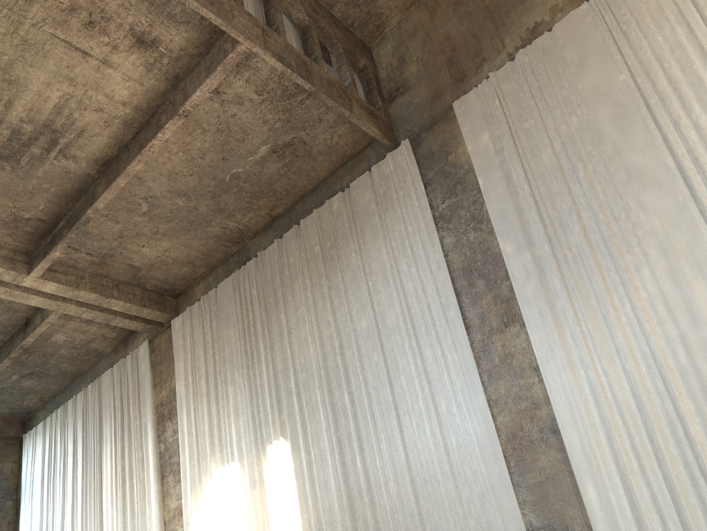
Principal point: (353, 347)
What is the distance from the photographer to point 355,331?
35.8 ft

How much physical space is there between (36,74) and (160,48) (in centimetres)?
195

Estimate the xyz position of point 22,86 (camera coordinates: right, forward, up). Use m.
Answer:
(-5.15, 9.44, 4.05)

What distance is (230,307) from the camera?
13.7m

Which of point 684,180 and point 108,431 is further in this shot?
point 108,431

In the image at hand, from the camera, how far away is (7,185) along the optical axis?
36.7 feet

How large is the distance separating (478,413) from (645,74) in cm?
520

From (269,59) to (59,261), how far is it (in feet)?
23.5

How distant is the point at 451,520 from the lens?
8789 mm

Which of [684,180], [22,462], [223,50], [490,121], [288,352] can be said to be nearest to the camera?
[684,180]

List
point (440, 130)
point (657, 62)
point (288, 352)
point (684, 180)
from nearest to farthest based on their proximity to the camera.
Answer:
point (684, 180) → point (657, 62) → point (440, 130) → point (288, 352)

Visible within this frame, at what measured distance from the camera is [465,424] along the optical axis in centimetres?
903

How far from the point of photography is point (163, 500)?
14156 millimetres

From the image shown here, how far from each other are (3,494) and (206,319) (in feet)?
35.7

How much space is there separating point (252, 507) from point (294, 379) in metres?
2.62

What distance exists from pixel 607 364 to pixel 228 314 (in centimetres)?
853

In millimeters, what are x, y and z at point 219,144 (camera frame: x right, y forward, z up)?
(-2486, 11234, 3750)

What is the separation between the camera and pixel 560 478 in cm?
806

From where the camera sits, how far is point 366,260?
11.1 metres

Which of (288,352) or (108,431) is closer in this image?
(288,352)

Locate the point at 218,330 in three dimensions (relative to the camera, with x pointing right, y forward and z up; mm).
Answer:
(-3063, 13767, 381)

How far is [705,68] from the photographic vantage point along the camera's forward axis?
306 inches

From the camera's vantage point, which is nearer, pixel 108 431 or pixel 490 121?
pixel 490 121
